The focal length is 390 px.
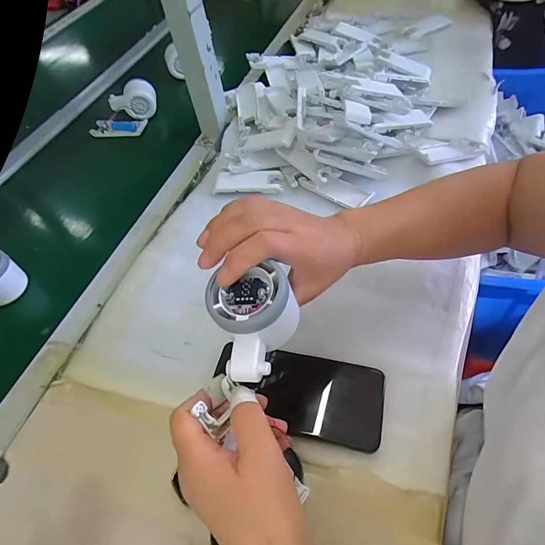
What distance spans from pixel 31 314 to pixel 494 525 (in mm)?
584

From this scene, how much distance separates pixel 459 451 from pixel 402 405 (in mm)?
124

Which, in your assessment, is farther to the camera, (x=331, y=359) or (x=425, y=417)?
(x=331, y=359)

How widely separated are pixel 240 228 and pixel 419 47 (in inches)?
27.90

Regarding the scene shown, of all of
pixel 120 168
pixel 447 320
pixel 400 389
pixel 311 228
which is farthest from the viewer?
pixel 120 168

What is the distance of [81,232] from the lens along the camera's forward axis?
2.185 ft

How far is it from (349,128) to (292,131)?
8.3 centimetres

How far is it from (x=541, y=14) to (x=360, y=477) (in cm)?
88.8

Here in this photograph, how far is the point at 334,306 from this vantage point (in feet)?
1.414

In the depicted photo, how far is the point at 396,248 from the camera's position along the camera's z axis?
354 millimetres

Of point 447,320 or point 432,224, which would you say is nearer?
point 432,224

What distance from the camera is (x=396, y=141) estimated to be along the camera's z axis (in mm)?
556

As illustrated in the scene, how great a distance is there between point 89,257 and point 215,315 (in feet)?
1.562

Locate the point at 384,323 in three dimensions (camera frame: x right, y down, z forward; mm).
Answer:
(120, 55, 420)

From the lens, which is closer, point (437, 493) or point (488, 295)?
point (437, 493)

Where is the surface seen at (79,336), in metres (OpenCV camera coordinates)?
(-0.226, 0.075, 0.456)

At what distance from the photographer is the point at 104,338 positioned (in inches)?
17.79

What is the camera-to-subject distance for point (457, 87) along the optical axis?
690 millimetres

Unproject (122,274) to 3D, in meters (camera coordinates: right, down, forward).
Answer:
(-0.197, 0.003, 0.511)

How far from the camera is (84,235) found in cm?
66.3

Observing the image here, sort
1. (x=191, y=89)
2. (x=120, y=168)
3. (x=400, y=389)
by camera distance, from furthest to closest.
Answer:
(x=120, y=168) > (x=191, y=89) > (x=400, y=389)

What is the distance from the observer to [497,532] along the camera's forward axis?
0.836 ft

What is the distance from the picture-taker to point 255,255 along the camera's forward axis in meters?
0.265
